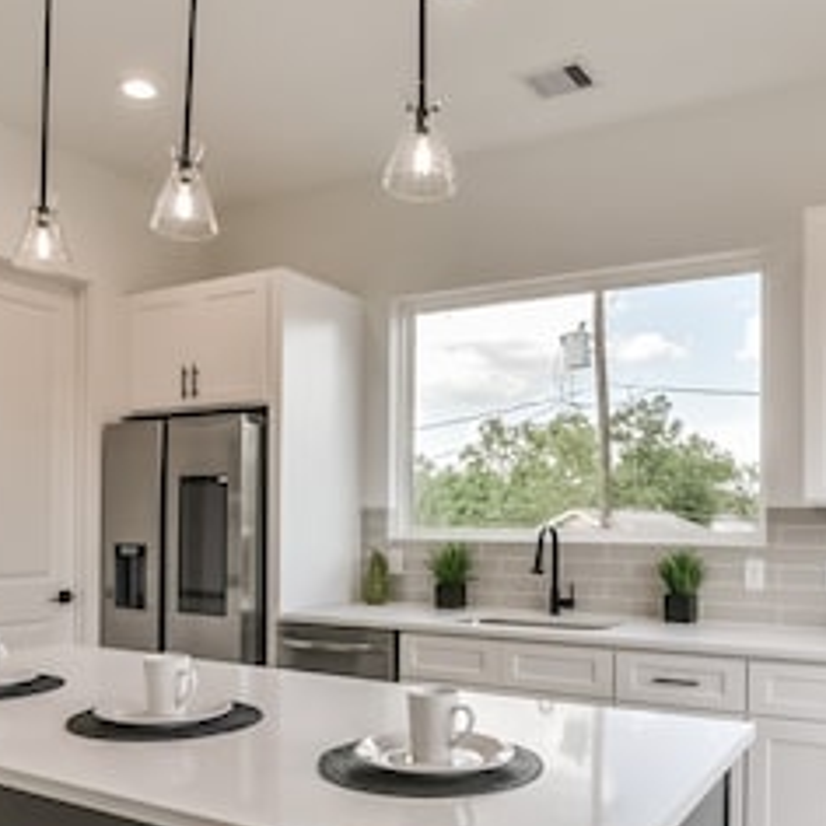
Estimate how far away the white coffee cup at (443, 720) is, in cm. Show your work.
Opposite edges: (438, 686), (438, 765)
Real size: about 12.4 cm
Size in the image = 765 - 686 = 79 px
Focal length: about 970 px
Distance = focal length * real size / size in the image = 970 * 12.4 / 79 = 152.3 cm
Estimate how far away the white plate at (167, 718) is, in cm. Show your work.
Opposite edges: (91, 710), (237, 702)
Real size: about 28.2 cm
Size in the image = sqrt((237 - 91)^2 + (710 - 702)^2) = 146 px
Distance = focal length * real size / size in the image = 970 * 28.2 / 146 = 187.4 cm
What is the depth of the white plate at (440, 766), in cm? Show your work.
Opposite edges: (353, 758), (516, 754)
Real size: about 26.3 cm
Size in the image = sqrt((516 - 353)^2 + (758 - 754)^2) = 163 px
Distance = focal length * real size / size in the image = 970 * 26.3 / 163 = 156.5 cm
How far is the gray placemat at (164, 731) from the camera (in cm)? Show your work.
Opposite edges: (65, 728), (263, 719)
Real size: about 37.1 cm
Size in the image = sqrt((263 - 65)^2 + (728 - 719)^2) = 198 px
Distance = focal length * real size / size in the image = 970 * 37.1 / 198 = 181.8 cm
